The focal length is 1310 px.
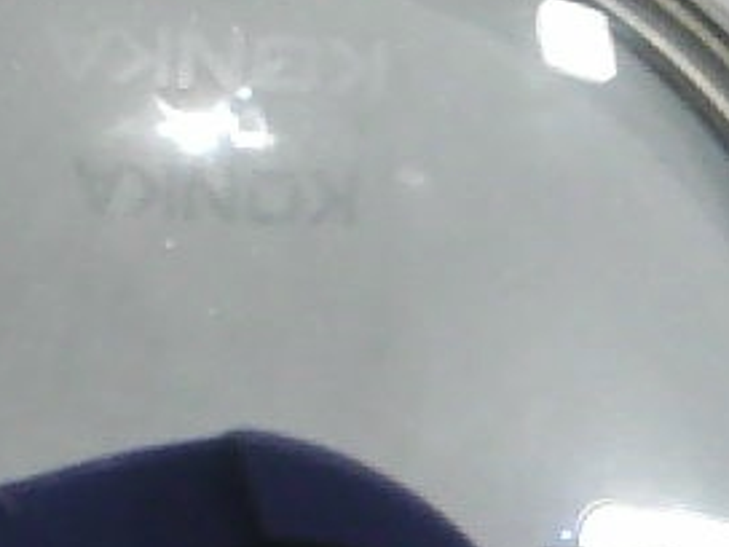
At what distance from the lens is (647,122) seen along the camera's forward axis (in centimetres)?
16.8

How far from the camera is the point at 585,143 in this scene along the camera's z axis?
0.548 ft

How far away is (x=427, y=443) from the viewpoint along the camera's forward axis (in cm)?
17.0

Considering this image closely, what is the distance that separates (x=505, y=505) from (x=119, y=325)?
0.06 metres

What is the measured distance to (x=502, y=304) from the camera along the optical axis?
0.17 m

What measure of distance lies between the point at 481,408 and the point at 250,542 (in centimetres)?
8.8

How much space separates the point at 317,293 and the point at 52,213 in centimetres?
3.5

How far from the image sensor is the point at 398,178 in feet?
0.54

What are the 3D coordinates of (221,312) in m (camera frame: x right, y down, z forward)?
(-0.018, 0.005, 0.164)

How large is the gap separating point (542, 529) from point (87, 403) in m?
0.06

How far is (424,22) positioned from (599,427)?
55mm

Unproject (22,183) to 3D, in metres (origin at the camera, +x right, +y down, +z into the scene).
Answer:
(-0.041, -0.011, 0.156)

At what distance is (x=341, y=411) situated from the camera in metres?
0.17

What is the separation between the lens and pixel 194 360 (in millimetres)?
164

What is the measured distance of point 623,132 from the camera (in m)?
0.17

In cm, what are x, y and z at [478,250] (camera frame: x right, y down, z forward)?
(1.4, -0.3, 16.8)

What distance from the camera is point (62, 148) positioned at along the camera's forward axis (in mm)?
157

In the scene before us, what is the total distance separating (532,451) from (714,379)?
0.02 m
